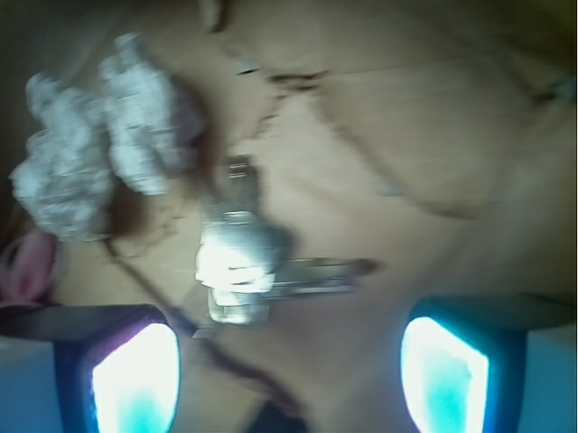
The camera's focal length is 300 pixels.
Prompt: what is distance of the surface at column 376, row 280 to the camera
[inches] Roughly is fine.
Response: 4 inches

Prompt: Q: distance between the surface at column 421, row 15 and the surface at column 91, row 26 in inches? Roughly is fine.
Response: 6 inches

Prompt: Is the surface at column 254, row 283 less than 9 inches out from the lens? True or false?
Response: true

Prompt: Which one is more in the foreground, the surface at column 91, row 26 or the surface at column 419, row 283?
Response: the surface at column 419, row 283

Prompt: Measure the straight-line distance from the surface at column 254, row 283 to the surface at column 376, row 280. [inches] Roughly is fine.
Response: 2 inches

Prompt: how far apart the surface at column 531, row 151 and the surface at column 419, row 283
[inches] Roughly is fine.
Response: 2 inches

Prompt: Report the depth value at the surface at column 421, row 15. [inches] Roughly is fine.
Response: 4 inches

